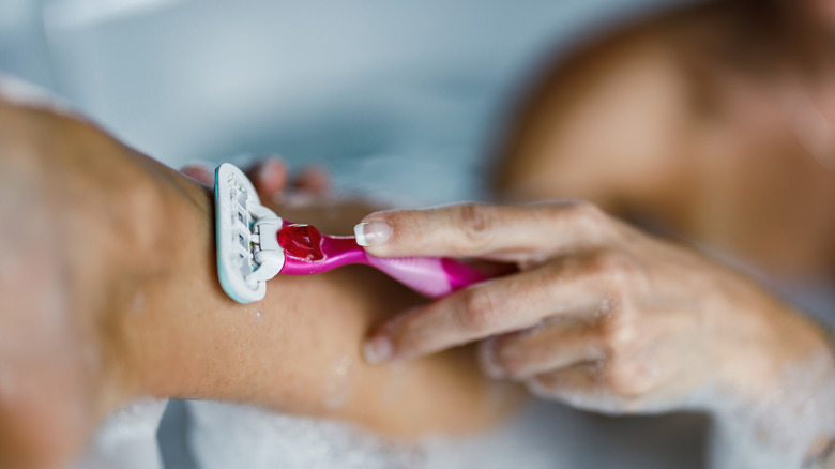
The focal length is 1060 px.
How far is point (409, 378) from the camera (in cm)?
40.5
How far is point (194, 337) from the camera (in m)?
0.309
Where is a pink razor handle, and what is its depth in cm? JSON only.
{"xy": [348, 252], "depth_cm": 33.5}
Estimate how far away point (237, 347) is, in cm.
32.6
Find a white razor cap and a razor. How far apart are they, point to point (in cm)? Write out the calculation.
White razor cap: at (242, 237), depth: about 31.3 cm
Razor: at (304, 248), depth: about 33.0 cm
Difference in the image plane: about 1.7 cm
Depth difference = 33.0 - 31.3 = 1.7 cm
Total distance = sqrt(difference in the image plane^2 + depth difference^2) = sqrt(1.7^2 + 1.7^2) = 2.4 cm
